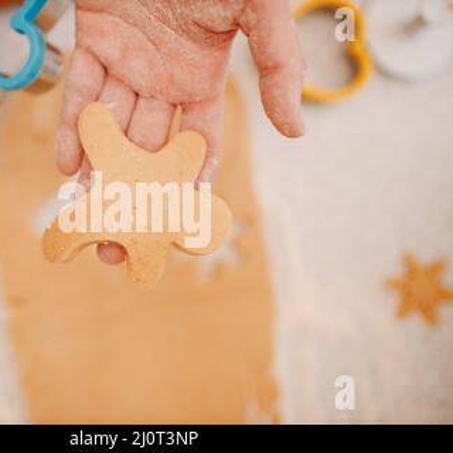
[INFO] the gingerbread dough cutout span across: 0.076 m
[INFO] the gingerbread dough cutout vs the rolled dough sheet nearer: the gingerbread dough cutout
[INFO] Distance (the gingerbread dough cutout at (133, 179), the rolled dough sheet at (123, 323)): 0.164 m
